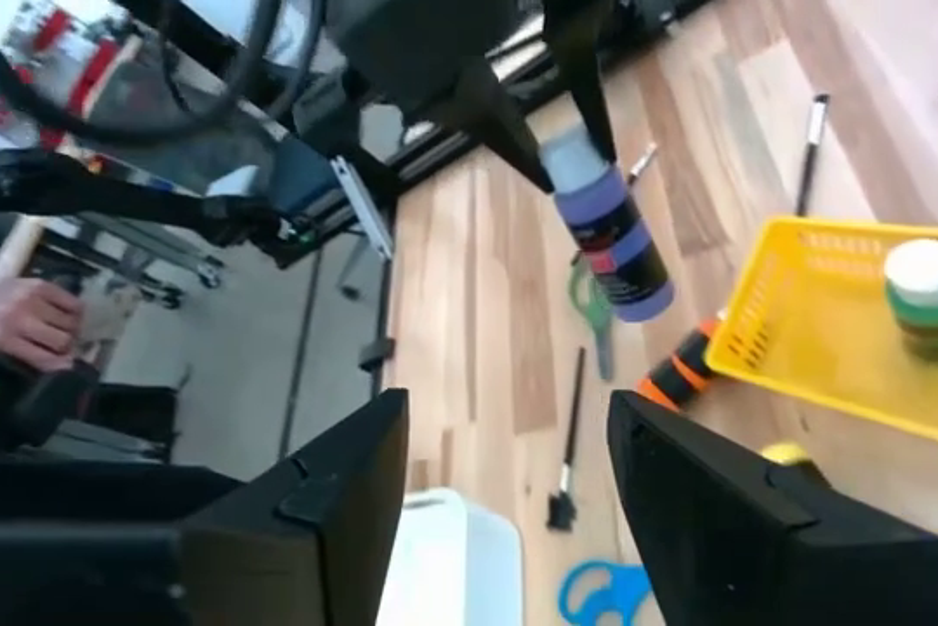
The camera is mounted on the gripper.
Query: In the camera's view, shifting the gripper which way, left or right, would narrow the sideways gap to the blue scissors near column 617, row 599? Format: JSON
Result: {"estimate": "right"}
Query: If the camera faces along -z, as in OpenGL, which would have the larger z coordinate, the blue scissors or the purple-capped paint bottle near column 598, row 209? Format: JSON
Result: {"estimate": "the purple-capped paint bottle"}
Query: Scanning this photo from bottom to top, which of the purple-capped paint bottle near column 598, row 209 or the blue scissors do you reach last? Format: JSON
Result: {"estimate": "the purple-capped paint bottle"}
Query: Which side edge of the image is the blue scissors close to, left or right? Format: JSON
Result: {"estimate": "right"}
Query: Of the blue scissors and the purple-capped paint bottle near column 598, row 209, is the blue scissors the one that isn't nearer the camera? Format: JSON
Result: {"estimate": "yes"}
